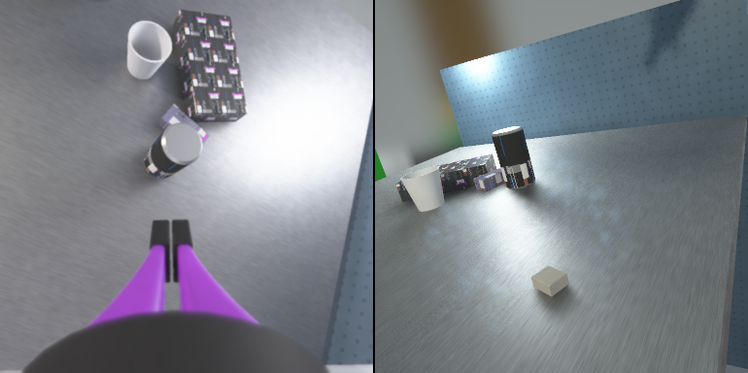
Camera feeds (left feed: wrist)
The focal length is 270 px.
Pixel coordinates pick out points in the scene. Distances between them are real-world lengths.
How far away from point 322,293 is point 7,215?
0.641 metres

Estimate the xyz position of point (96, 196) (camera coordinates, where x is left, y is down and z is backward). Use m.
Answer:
(0.157, 0.017, -0.464)

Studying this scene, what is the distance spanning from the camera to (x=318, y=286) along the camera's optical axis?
0.613 m

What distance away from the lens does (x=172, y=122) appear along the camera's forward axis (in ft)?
1.680

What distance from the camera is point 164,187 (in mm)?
514

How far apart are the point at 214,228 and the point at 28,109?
15.67 inches

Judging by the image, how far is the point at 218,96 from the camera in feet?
1.762

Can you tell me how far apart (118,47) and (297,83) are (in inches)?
17.38

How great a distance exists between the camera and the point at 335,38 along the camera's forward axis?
0.769 m

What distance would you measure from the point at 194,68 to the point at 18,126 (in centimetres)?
33.3

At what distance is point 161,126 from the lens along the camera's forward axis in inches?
20.92

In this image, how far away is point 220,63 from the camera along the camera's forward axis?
21.72 inches

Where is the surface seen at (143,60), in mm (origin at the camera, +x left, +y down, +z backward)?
(74, -215, -458)

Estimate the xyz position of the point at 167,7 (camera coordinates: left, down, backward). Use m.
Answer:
(0.042, -0.385, -0.581)

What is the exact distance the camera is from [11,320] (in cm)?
38.9

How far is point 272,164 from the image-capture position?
24.41 inches

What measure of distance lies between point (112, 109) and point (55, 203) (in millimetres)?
200

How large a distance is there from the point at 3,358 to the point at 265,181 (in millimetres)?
559
